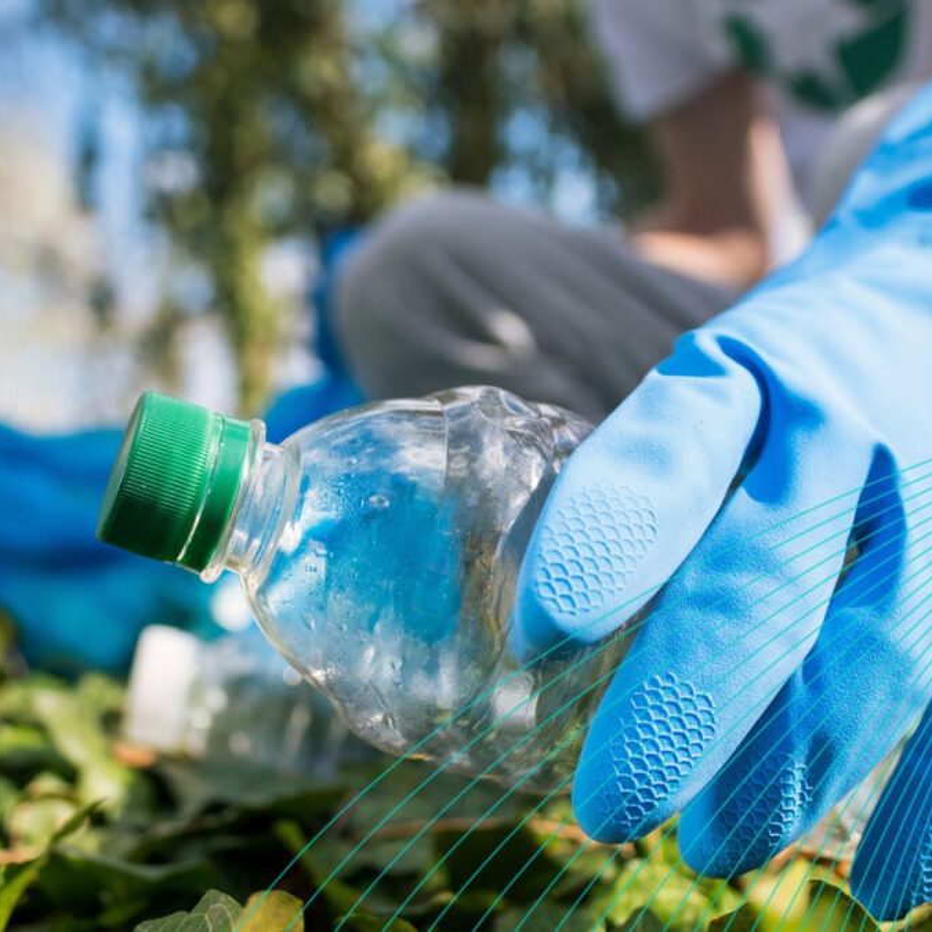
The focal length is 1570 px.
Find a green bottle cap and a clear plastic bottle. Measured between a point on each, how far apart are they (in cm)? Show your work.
Green bottle cap: pixel (176, 482), depth ≈ 31.4 cm
Clear plastic bottle: pixel (379, 562), depth ≈ 33.9 cm
Difference across the image ≈ 4.3 cm
Depth difference = 33.9 − 31.4 = 2.5 cm
Total distance = √(difference across the image² + depth difference²) = √(4.3² + 2.5²) = 5.0 cm
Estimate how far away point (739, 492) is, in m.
0.324
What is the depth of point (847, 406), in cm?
32.7
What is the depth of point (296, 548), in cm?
34.1
